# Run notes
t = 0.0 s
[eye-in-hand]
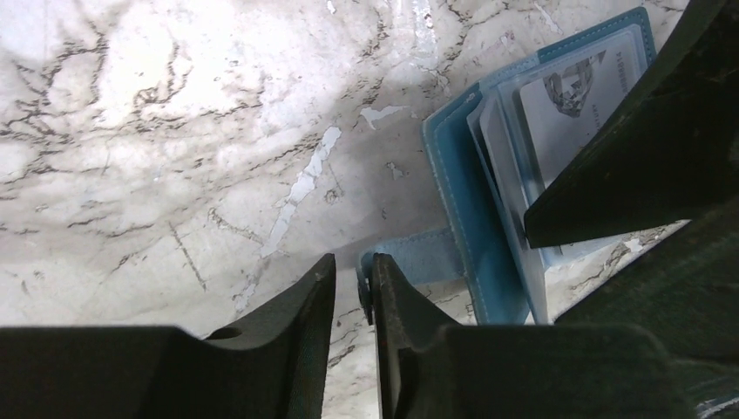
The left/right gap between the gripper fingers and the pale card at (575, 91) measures 9.6 centimetres right.
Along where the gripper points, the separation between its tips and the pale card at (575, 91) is 6.3 centimetres.
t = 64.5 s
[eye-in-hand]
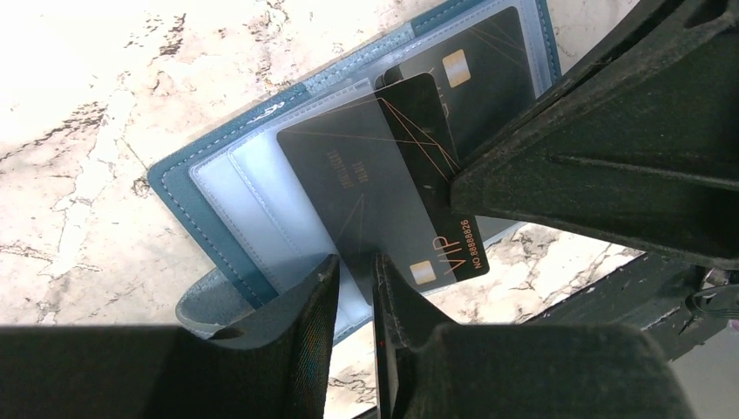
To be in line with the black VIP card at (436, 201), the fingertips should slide 3.0 centimetres right.
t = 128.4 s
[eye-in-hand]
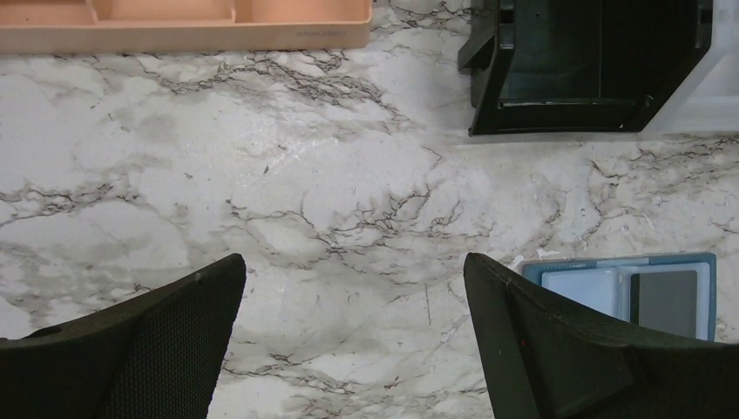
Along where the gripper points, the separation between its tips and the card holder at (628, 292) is 5.5 centimetres.
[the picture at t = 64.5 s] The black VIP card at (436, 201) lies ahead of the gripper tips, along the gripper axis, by 1.1 centimetres.
